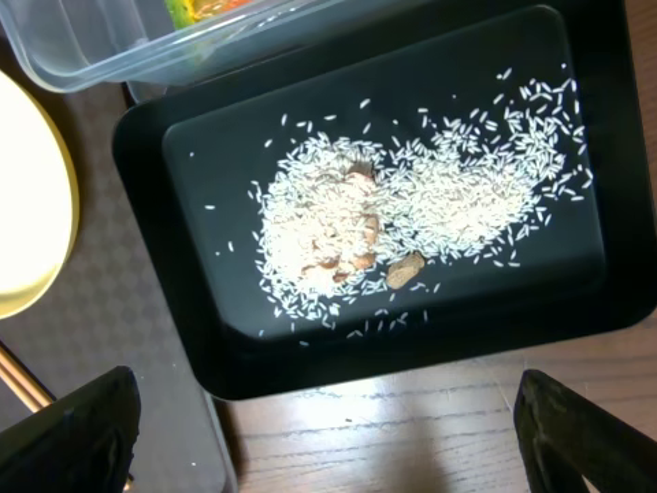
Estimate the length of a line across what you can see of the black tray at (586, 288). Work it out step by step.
Real size ≈ 27.4 cm
Edges: (145, 238), (642, 143)
Apparent size = √((642 - 145)² + (238 - 143)²) = 506 px
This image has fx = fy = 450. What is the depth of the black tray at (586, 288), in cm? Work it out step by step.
Depth = focal length · real size / apparent size = 450 · 27.4 / 506 = 24.4 cm
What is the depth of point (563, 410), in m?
0.08
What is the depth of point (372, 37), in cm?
24.3
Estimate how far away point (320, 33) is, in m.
0.23
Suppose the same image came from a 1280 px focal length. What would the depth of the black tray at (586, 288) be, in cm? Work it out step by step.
Depth = focal length · real size / apparent size = 1280 · 27.4 / 506 = 69.3 cm
